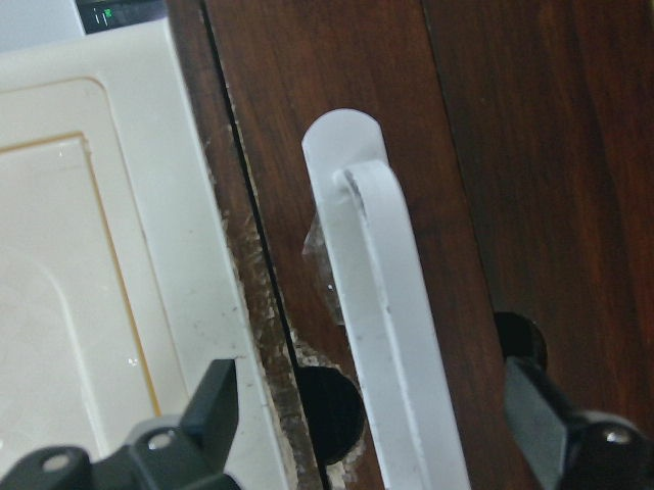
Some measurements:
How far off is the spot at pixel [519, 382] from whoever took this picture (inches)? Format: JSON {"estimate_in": 5.2}
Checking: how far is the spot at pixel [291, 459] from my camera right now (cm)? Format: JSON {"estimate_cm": 17.9}
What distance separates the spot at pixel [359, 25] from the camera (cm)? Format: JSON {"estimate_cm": 17.8}
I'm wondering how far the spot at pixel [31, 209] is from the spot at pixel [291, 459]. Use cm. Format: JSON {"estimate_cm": 13.0}
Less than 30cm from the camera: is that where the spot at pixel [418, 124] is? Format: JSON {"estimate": true}
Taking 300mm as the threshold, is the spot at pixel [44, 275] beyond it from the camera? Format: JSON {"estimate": false}
